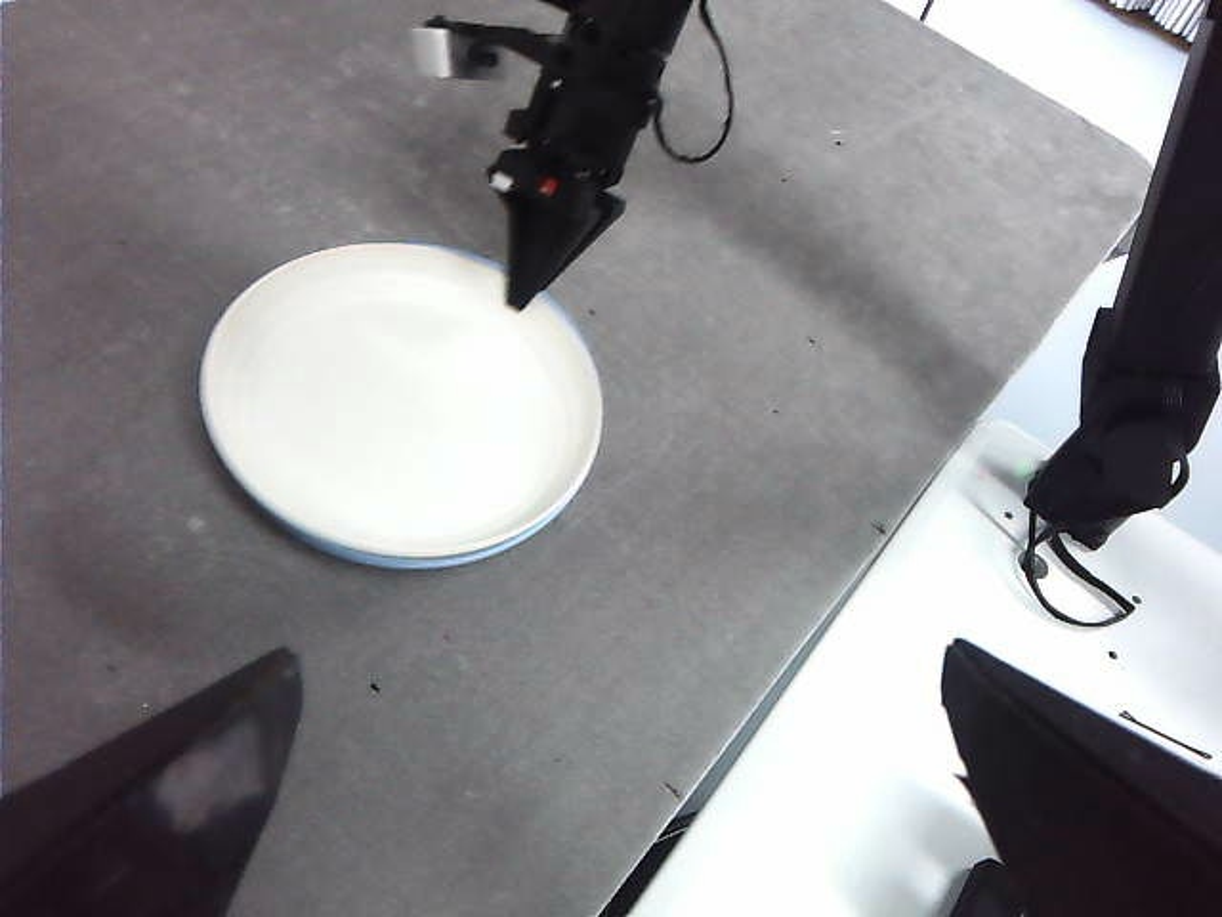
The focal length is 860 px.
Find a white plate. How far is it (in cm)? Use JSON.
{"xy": [413, 421], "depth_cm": 51.9}
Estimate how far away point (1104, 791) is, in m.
0.085
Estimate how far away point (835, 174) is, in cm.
77.4
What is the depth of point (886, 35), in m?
0.936
